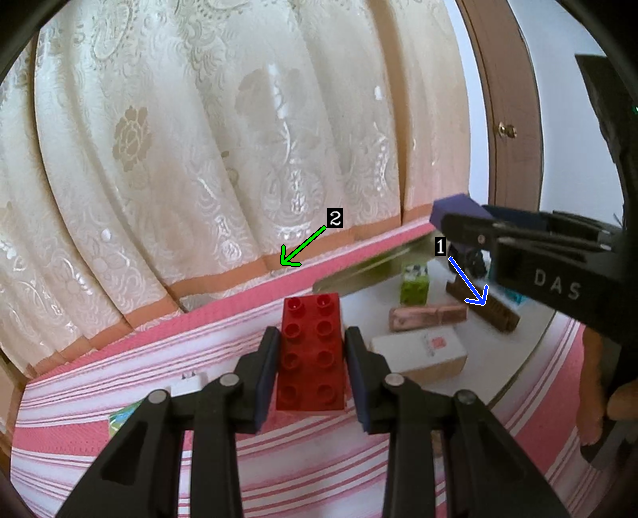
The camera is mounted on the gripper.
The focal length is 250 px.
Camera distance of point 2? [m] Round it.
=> 0.38
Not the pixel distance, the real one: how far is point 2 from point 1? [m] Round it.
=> 0.29
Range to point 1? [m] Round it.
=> 0.21
